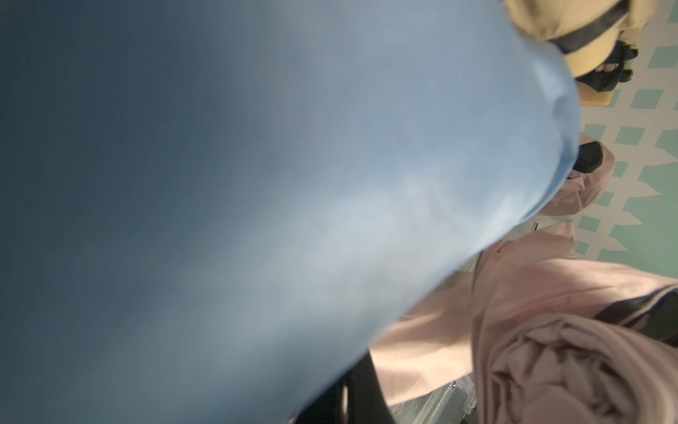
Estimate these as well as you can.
estimated depth of the point at (617,137) (centimetres):
45.3
the point at (618,78) z distance from camera (centimetres):
25.5
closer to camera (the point at (583,163) vs the point at (301,410)):
point at (301,410)
distance camera to the point at (603,79) (centimetres):
25.6
the point at (388,397)/the point at (621,154) closer to camera:
point at (388,397)
